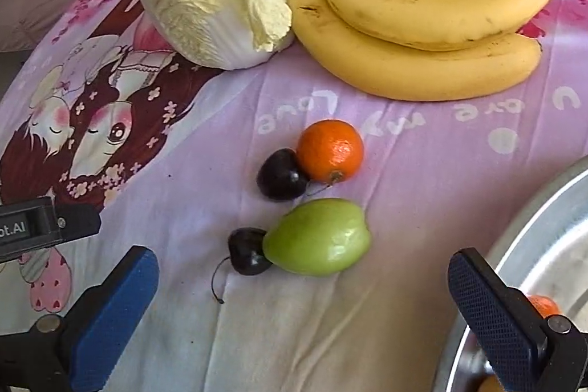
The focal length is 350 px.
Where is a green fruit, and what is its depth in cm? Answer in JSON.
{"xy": [320, 237], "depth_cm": 16.3}
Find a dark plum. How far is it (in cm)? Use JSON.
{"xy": [282, 180], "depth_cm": 19.5}
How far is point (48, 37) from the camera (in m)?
0.451
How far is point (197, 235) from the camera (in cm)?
21.2
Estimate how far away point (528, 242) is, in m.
0.132
